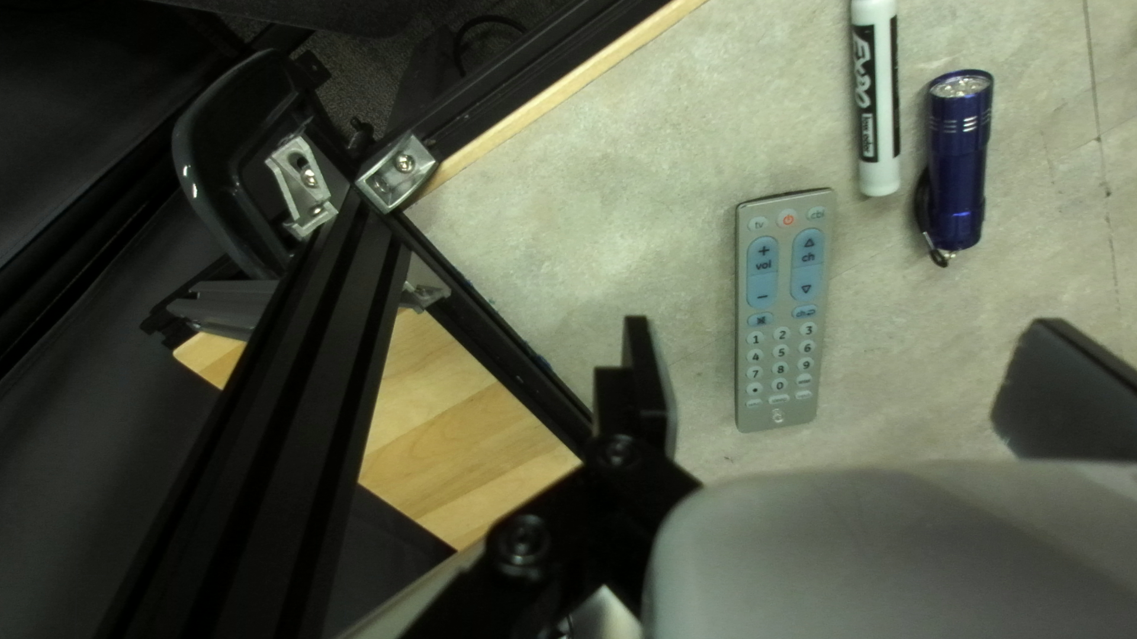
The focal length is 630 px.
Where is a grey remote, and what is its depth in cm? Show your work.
Pixel: (783, 315)
Opposite edges: (736, 310), (825, 310)
Apparent size = 825 − 736 = 89 px
Actual size ≈ 4.8 cm
Distance from the camera = focal length × actual size ÷ apparent size = 630 × 4.8 ÷ 89 = 34.0 cm
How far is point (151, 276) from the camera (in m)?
0.730
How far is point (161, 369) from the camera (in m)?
0.646
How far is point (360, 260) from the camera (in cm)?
25.2
